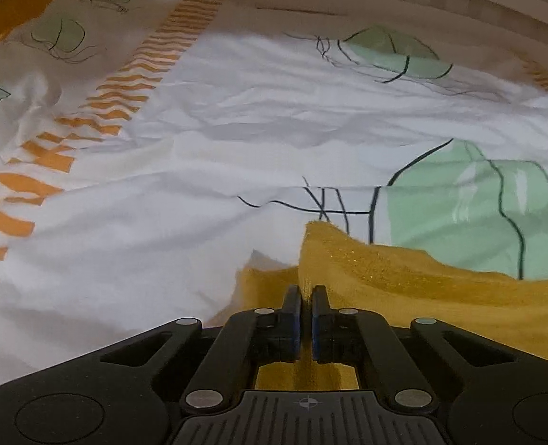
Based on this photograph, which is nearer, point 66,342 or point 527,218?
point 66,342

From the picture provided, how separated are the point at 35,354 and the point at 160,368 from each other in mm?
141

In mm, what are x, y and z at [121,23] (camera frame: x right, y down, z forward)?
(-308, -383, 567)

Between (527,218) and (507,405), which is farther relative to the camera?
(527,218)

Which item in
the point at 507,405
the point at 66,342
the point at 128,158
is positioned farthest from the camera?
the point at 128,158

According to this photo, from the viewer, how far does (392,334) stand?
8.6 centimetres

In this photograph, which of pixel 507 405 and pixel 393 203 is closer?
pixel 507 405

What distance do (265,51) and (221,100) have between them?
198 millimetres

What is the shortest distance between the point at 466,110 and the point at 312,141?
9.63 inches

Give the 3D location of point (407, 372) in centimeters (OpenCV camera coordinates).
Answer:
(2.8, 3.3, 6.7)

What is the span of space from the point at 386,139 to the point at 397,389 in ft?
0.99

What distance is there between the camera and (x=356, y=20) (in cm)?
70.9

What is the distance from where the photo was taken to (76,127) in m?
0.33

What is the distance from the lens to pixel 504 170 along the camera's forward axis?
28.8 centimetres

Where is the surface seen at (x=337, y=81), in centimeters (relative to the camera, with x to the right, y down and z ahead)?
(8.5, -19.6, 45.8)

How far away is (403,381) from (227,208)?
201 millimetres

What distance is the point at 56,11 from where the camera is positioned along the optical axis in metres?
0.54

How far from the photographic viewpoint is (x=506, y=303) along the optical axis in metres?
0.19

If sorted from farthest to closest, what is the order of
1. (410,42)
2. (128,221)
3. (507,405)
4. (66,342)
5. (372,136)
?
(410,42) > (372,136) > (128,221) > (66,342) > (507,405)

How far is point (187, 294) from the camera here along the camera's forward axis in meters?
0.19

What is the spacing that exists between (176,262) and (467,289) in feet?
0.60

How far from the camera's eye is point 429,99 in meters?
0.42

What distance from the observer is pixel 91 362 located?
0.07 metres
